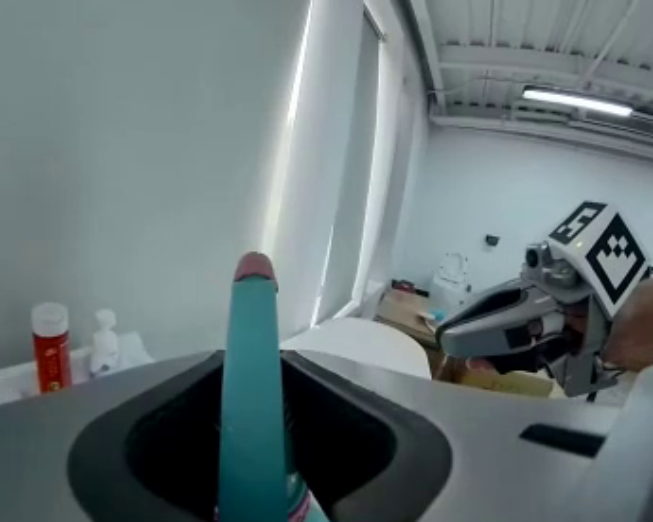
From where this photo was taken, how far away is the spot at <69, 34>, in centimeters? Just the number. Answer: 30.8
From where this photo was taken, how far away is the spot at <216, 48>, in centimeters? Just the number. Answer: 65.7
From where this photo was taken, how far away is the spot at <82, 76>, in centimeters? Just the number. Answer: 37.1
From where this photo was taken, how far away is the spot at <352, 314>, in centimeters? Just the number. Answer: 220.1
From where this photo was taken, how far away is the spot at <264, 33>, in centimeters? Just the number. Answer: 80.5
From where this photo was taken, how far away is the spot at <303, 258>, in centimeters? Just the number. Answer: 127.5
